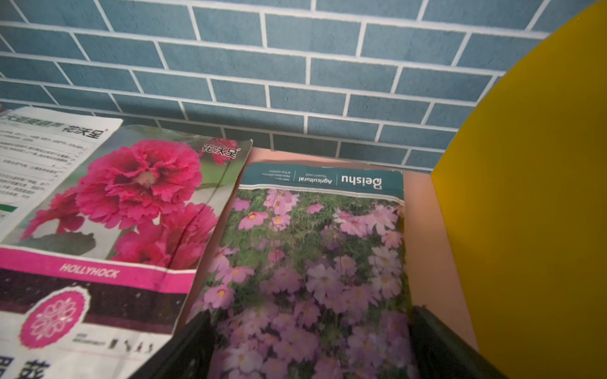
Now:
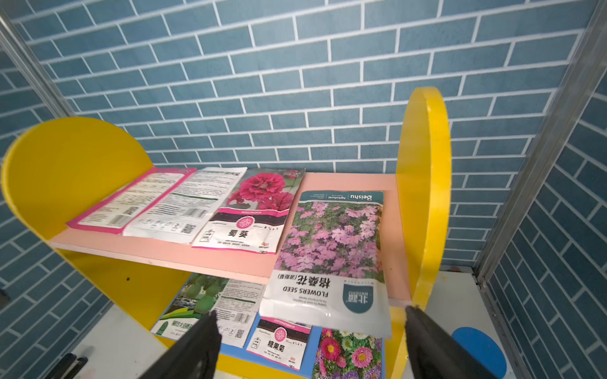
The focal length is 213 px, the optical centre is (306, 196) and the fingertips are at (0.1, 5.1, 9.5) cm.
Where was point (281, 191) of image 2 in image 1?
[189, 201]
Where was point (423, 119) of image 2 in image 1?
out of view
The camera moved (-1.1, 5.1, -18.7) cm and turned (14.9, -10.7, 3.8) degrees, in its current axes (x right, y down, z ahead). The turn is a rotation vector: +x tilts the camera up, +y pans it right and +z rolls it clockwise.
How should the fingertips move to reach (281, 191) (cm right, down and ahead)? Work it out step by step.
Match in image 1: (189, 201)
Lens distortion: small
Corrected for the turn = (189, 201) rotated by (-14.9, 10.7, -3.8) degrees = (235, 262)
Shift in y = 262 − 191 = 71 px
Pixels from centre = 262 − 196 = 66 px
Depth = (focal length × move down − pixels from centre × move ahead) / shift = (213 × 5.1 − 66 × (-18.7)) / 71 = (1086.3 − (-1234.2)) / 71 = 2320.5 / 71 = 32.7 cm
Right of the camera ≈ -3.7 cm
Down from the camera ≈ -0.7 cm
From the fingertips = (right, down, depth) − fingertips = (-3.7, -0.7, 32.7) − (0.1, 5.1, 9.5) = (-3.8, -5.8, 23.2) cm
Would closing now pinch that exact spot? no
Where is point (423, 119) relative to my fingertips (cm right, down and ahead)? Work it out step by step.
Match in image 1: out of view, so can't triangulate
Estimated depth ≈ 17.5 cm
Right of the camera ≈ 9.6 cm
Down from the camera ≈ -5.9 cm
From the fingertips = (right, down, depth) − fingertips = (9.6, -5.9, 17.5) − (0.1, 5.1, 9.5) = (9.5, -11.0, 8.0) cm
Would closing now pinch that exact spot? no
